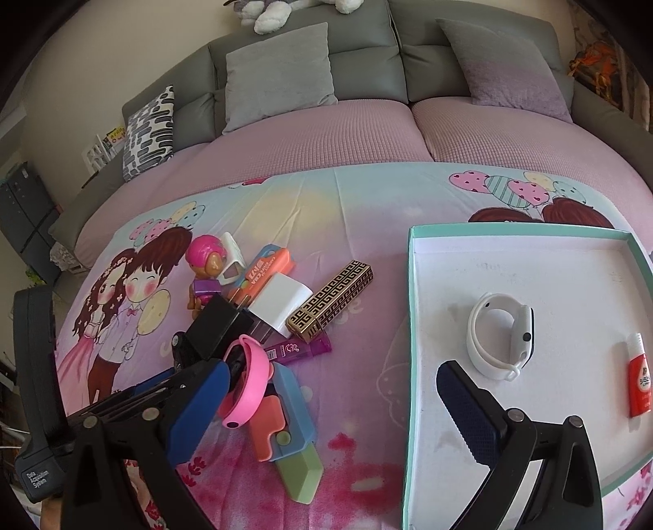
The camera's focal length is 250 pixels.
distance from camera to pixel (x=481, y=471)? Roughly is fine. 0.11 m.
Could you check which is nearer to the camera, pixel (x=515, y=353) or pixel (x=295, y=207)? Pixel (x=515, y=353).
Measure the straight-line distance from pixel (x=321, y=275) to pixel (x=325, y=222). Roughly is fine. 0.07 m.
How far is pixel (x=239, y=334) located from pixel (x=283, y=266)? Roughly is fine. 0.07 m.
